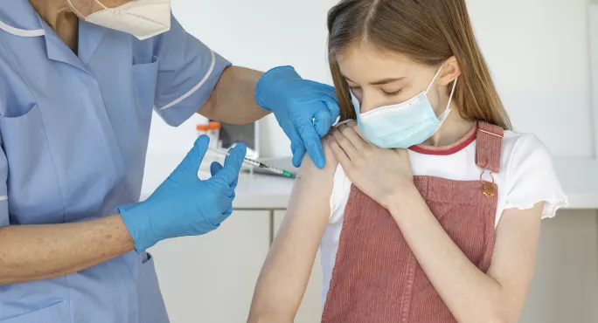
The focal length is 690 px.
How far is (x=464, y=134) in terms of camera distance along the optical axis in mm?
1424

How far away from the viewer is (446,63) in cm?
133

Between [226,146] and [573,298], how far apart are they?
1.34 metres

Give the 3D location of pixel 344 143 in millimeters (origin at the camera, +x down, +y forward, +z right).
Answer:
(-36, 1372, 91)

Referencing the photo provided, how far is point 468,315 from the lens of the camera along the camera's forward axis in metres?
1.21

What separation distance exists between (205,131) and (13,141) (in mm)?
1499

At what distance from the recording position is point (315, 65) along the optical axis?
2666mm

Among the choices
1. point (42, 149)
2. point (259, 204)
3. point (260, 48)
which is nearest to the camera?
point (42, 149)

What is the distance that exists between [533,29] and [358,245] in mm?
1615

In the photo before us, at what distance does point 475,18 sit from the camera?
2.59 meters

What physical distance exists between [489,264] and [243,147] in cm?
53

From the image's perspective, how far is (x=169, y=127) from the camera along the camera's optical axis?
9.05ft

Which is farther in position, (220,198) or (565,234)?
(565,234)

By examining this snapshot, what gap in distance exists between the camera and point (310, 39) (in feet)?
8.71

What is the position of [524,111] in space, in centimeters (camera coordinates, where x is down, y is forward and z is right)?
(-19, 262, 86)

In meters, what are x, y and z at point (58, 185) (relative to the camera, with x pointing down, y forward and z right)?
(0.04, 1.22, -0.43)

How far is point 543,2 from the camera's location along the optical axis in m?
2.57

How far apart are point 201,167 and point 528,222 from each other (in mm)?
1402

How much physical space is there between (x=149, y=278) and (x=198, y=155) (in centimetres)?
29

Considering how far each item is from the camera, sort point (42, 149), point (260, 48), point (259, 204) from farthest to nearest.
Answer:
point (260, 48)
point (259, 204)
point (42, 149)

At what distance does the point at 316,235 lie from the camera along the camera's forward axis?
131cm

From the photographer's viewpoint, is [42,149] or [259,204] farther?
[259,204]

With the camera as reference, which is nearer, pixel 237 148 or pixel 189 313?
pixel 237 148
